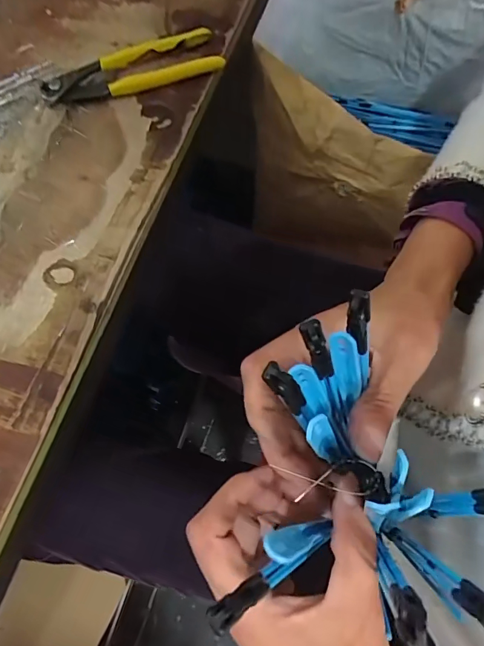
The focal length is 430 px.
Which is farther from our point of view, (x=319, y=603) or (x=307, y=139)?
(x=307, y=139)

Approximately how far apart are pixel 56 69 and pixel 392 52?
560 millimetres

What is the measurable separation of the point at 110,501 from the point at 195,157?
1.768ft

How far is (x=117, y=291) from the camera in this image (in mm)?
334

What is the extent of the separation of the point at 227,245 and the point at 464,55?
0.54 m

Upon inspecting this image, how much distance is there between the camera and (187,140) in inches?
14.92

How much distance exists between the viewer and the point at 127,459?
37.0 cm

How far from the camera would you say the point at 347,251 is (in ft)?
2.12

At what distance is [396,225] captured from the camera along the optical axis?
53.5cm

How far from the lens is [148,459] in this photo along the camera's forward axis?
1.234ft

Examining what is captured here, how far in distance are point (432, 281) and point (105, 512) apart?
29.1 cm

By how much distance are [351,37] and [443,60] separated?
6.08 inches

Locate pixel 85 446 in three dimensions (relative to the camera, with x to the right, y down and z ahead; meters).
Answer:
(-0.132, 0.104, 0.361)

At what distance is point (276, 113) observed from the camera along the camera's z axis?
50.4 cm

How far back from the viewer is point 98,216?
0.35 meters

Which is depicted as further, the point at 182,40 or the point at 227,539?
the point at 182,40

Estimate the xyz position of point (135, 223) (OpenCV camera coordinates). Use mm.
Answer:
(-85, -79, 344)

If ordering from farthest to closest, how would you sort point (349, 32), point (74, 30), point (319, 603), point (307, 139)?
1. point (349, 32)
2. point (307, 139)
3. point (74, 30)
4. point (319, 603)

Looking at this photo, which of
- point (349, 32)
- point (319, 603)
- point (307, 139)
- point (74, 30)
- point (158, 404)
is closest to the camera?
point (319, 603)

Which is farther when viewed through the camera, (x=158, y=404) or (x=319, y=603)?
(x=158, y=404)

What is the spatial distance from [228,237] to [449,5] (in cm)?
49.8

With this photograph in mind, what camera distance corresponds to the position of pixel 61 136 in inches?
14.90

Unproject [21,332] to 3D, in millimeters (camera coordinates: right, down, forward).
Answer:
(-160, 7, 311)
